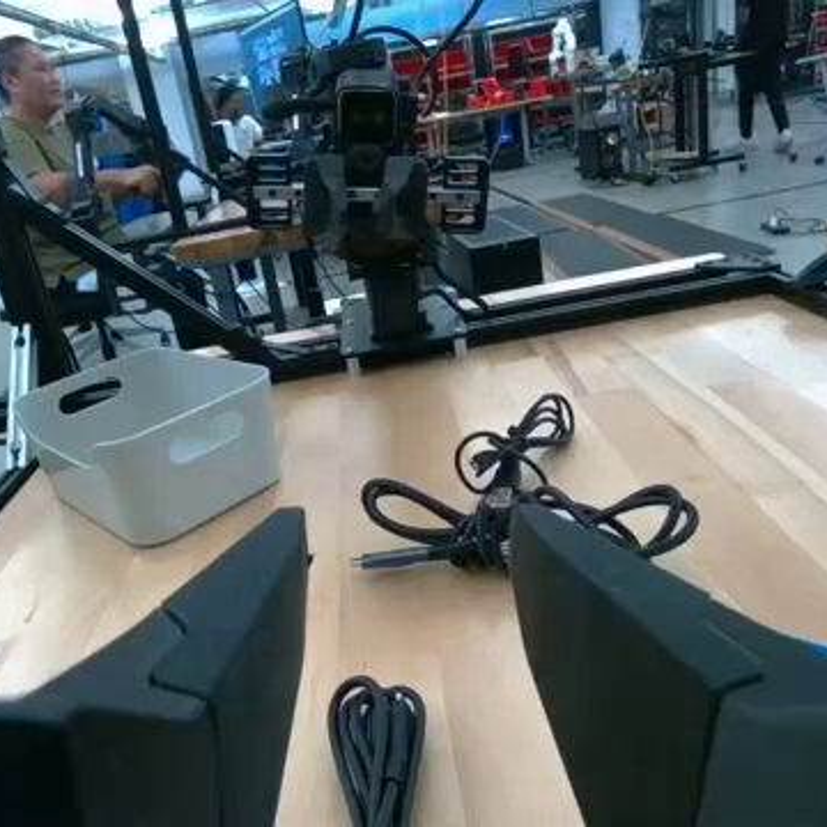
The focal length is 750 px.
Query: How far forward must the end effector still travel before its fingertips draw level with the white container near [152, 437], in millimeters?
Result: 338 mm
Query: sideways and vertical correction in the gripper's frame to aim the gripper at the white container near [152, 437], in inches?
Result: left 5.4 in / down 4.8 in
